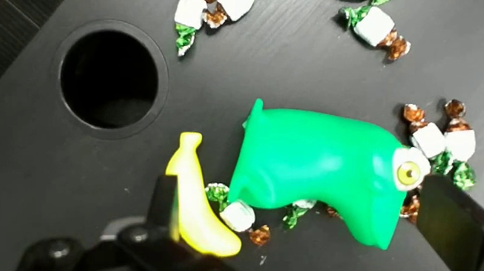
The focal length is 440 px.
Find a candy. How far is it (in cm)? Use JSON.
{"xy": [371, 23], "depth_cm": 32.1}
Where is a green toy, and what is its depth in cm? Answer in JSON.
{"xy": [317, 156], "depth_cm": 28.4}
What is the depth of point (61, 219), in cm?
34.5
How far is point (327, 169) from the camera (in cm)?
28.5
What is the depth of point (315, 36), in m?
0.332
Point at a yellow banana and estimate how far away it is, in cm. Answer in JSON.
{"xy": [207, 235], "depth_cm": 32.6}
